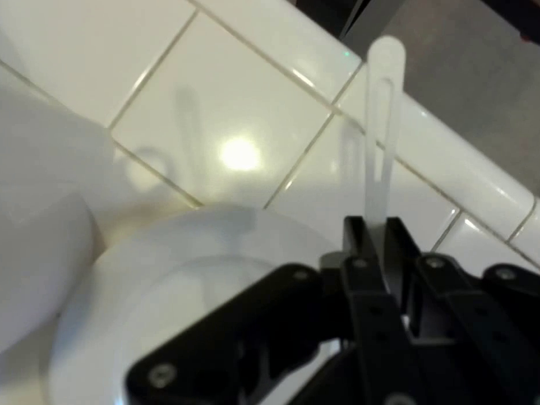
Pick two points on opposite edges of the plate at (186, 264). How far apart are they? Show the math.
Actual size: about 17.3 cm
Opposite edges: (48, 376), (273, 213)
Size in the image = sqrt((273 - 48)^2 + (376 - 213)^2) = 278 px
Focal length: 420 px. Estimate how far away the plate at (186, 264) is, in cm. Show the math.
Distance = focal length * actual size / size in the image = 420 * 17.3 / 278 = 26.1 cm
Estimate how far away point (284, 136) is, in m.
0.285
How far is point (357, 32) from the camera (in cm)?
122.5
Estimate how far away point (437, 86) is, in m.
1.263
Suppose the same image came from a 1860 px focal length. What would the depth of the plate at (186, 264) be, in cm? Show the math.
Distance = focal length * actual size / size in the image = 1860 * 17.3 / 278 = 115.7 cm
